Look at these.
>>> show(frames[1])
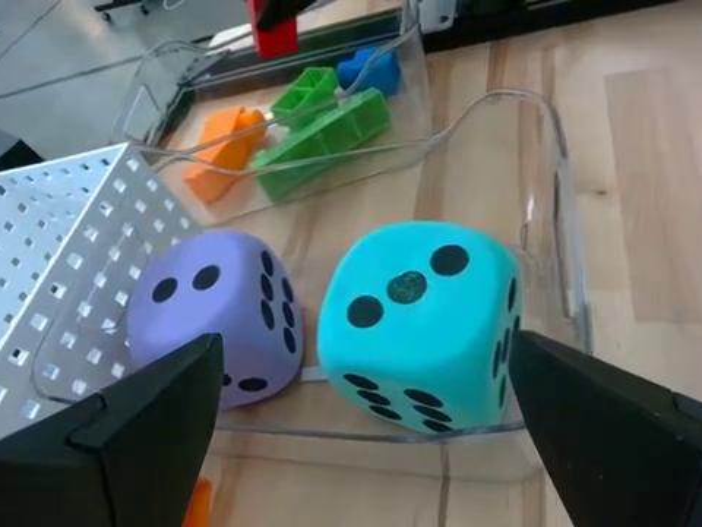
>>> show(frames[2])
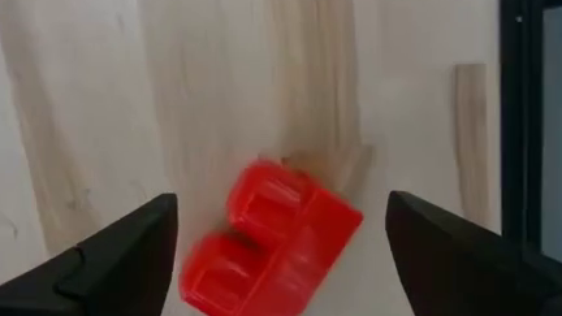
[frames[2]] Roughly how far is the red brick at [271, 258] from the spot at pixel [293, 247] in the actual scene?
about 0.8 cm
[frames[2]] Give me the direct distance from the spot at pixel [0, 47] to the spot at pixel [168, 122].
about 6.1 cm
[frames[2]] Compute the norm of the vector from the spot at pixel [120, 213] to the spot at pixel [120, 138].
about 2.9 cm
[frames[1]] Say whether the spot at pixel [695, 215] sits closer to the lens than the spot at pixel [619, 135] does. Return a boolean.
true
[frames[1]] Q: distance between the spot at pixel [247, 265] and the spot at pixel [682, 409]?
about 21.8 cm
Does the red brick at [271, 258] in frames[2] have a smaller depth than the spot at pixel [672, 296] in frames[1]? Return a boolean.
true
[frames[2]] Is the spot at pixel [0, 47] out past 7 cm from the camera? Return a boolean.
true
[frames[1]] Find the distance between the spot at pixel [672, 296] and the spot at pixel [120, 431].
about 27.7 cm
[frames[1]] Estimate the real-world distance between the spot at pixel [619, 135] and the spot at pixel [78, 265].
about 35.7 cm
